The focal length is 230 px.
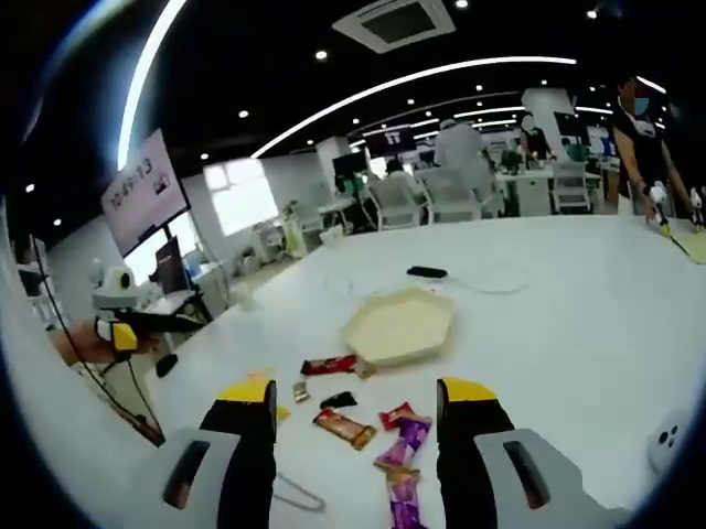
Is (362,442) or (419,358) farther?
(419,358)

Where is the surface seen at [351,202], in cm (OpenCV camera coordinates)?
(-10.1, -127.9, 405.0)

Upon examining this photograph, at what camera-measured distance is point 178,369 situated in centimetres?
47.9

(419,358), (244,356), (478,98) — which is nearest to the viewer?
(419,358)

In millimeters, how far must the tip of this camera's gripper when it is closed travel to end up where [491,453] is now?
89

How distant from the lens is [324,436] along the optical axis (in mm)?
253

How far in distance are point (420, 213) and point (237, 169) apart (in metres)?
4.45

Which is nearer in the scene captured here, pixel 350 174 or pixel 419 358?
pixel 419 358

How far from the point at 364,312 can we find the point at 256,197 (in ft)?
17.23

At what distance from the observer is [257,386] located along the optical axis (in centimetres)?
9.2

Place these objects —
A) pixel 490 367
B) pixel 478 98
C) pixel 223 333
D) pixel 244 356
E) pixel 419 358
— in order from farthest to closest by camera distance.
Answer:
1. pixel 478 98
2. pixel 223 333
3. pixel 244 356
4. pixel 419 358
5. pixel 490 367

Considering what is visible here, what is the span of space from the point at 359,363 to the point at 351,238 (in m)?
0.93

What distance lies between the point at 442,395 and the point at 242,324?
693 mm

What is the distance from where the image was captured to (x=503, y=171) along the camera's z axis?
238.3cm

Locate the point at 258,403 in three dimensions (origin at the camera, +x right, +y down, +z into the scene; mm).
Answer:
(-41, 54, 80)

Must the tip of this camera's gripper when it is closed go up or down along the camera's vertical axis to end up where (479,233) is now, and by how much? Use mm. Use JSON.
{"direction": "up", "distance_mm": 205}

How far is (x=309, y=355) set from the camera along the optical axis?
0.43 m

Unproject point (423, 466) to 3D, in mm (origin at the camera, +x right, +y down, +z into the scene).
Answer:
(72, 210, 182)

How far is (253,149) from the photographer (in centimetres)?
444.4

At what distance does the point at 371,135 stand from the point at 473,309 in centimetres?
275.3

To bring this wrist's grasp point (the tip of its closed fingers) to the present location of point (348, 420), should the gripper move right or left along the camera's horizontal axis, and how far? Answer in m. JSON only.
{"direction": "left", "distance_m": 0.023}

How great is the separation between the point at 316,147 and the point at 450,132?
5.06 meters

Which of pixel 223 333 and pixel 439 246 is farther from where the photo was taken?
pixel 439 246

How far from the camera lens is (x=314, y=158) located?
602.2 cm

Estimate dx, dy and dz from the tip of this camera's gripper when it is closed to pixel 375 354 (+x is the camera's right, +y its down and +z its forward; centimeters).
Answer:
(2.0, 8.1, 25.0)

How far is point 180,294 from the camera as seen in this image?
774 mm

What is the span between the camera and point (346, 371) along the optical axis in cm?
36.3
